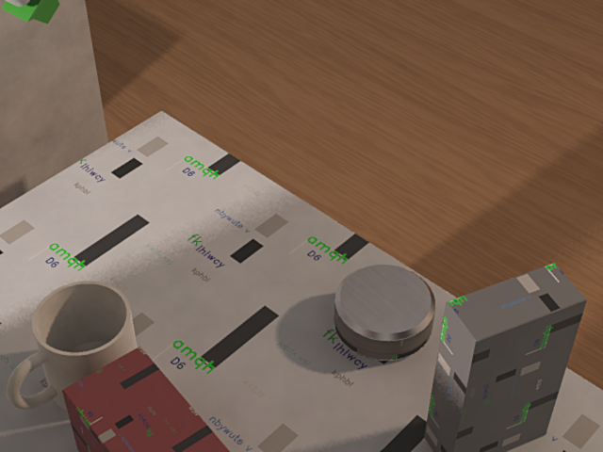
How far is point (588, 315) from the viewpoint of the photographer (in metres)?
1.977

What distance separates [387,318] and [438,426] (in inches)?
4.37

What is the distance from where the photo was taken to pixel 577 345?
1925 millimetres

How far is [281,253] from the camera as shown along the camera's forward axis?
94.6cm

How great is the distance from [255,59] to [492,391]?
1941mm

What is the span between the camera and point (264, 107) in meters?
2.431

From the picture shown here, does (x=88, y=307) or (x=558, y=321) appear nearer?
(x=558, y=321)

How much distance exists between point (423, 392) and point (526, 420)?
0.309ft

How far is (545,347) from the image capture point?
711 millimetres

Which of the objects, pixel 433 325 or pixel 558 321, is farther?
pixel 433 325

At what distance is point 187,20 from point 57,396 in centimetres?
200.0

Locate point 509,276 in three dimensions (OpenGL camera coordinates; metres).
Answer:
(0.417, -0.101, -2.049)

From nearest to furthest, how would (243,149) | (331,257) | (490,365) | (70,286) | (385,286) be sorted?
(490,365) → (70,286) → (385,286) → (331,257) → (243,149)

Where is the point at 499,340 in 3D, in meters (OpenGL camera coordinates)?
(0.131, -0.076, -0.677)

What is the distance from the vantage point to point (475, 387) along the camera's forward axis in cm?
70.5

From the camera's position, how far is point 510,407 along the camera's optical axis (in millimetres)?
748

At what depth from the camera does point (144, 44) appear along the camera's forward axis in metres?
2.613

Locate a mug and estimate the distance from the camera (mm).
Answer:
[73,330], 847 mm
